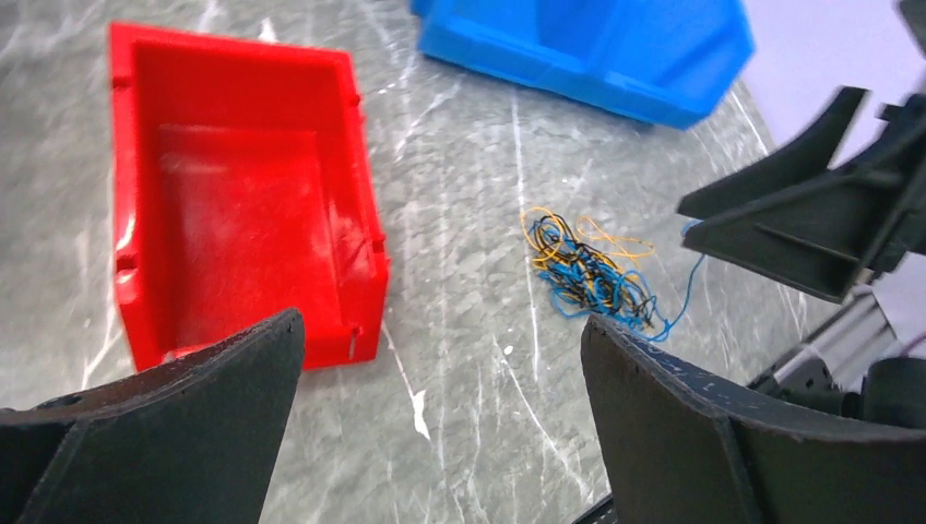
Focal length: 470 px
Relative to the gripper, the red plastic bin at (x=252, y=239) is on the left.
